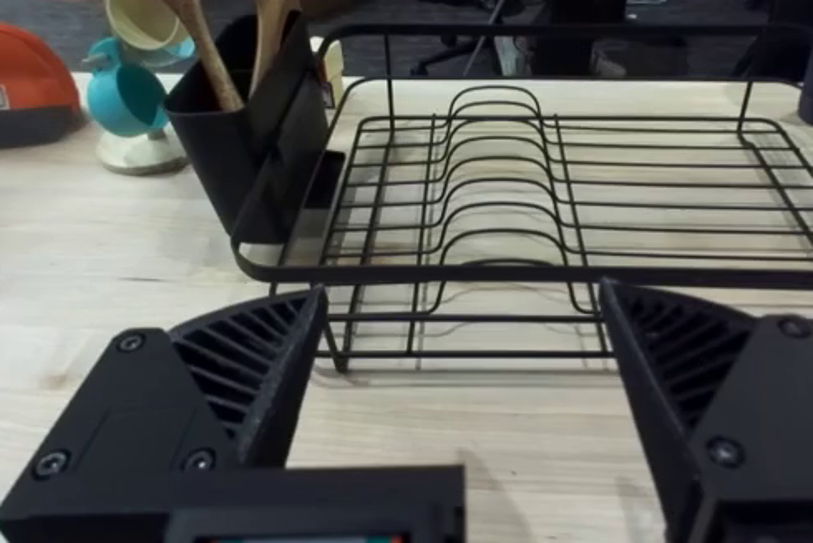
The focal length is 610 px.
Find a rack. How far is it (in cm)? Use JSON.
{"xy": [505, 198], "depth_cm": 47.3}
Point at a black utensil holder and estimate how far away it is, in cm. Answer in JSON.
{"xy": [261, 136], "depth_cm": 35.1}
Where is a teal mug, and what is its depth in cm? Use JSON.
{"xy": [125, 90], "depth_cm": 46.2}
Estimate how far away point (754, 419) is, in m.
0.12
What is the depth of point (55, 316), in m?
0.38
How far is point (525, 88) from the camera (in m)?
0.61
